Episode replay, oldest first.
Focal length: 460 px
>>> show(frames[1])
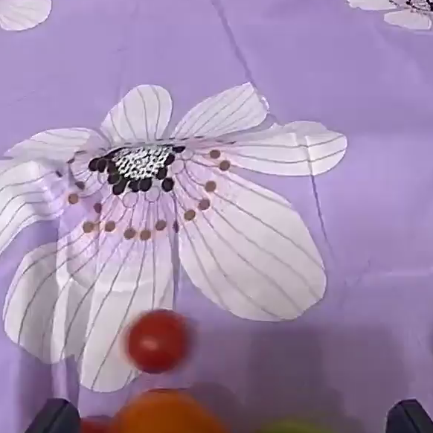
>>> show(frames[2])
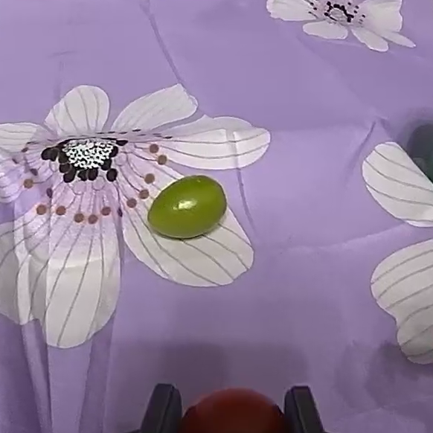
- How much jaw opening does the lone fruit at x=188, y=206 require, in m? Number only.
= 0.047
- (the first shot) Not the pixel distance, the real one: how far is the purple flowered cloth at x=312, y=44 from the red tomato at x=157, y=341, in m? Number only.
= 0.346
